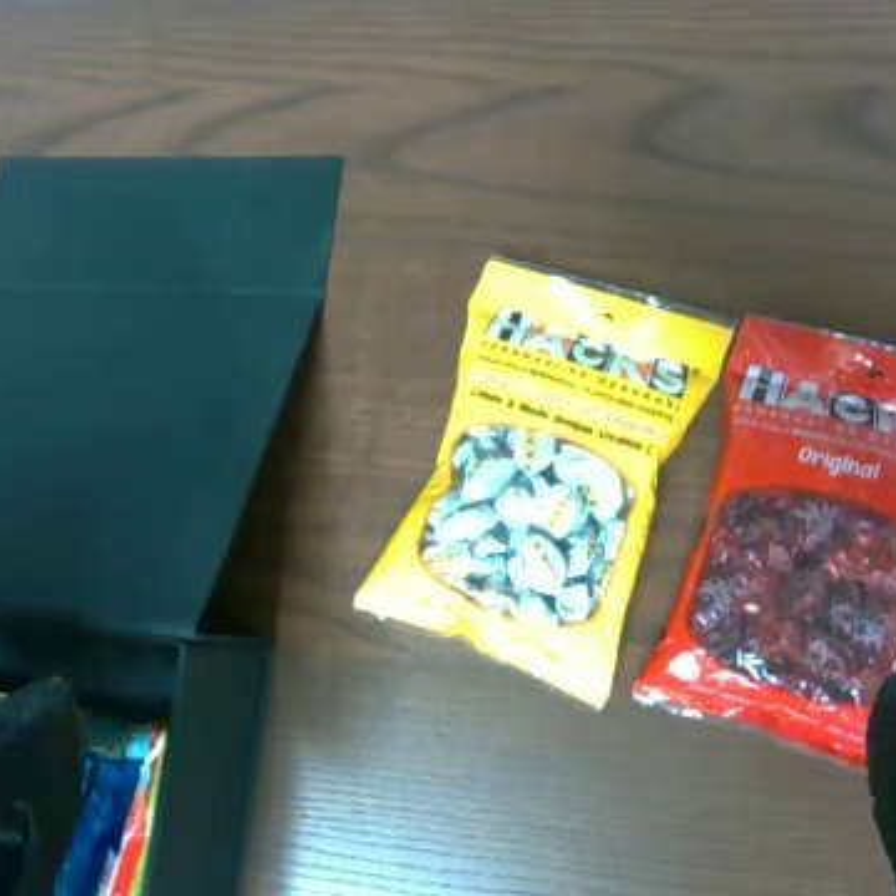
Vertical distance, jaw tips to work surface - 10.2 inches
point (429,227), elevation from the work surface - 0.0 inches
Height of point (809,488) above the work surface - 1.2 inches
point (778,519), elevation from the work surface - 1.1 inches
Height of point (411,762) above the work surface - 0.0 inches
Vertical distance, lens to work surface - 14.1 inches
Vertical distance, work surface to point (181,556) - 2.8 inches
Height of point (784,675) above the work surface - 1.1 inches
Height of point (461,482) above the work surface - 1.1 inches
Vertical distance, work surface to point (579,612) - 0.9 inches
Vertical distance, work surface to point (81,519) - 2.5 inches
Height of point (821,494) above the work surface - 1.2 inches
